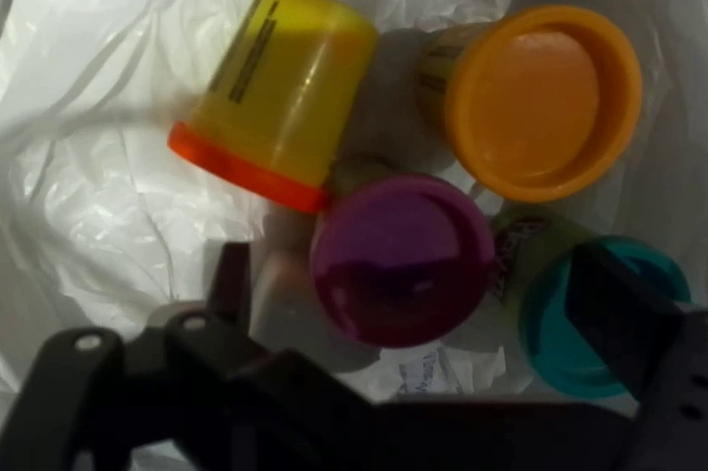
Would the purple lid go between two walls 10 centimetres apart?
yes
How much distance lies between the purple lid at (402, 235) and the yellow tub at (297, 82), point to point? Round it. Spell it out.
five centimetres
